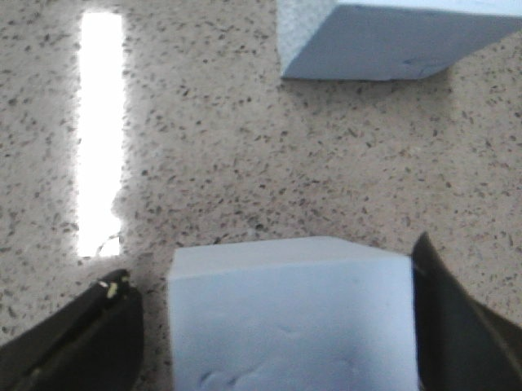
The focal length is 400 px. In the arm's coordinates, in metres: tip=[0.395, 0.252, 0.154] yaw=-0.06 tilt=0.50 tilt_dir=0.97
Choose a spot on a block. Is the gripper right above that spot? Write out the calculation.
Block: at (361, 40)
Going straight down, the gripper lands at: (268, 296)
Error right in the image ≈ 0.028 m
Error up in the image ≈ 0.075 m
Image right, in the arm's axes = (cos(yaw), sin(yaw)) = (cos(-0.06), sin(-0.06)) = (0.998, -0.060)
Image up, in the arm's axes = (-sin(yaw), cos(yaw)) = (0.060, 0.998)
Move = error right × image right + error up × image up = 0.028 × (0.998, -0.060) + 0.075 × (0.060, 0.998) = (0.032, 0.073) m
New position = tip + move = (0.395, 0.252) + (0.032, 0.073) = (0.427, 0.325) m
Distance to move = √(0.032² + 0.073²) = 0.080 m
Lined up (within 0.02 m)? 0.080 ≥ 0.02, so no
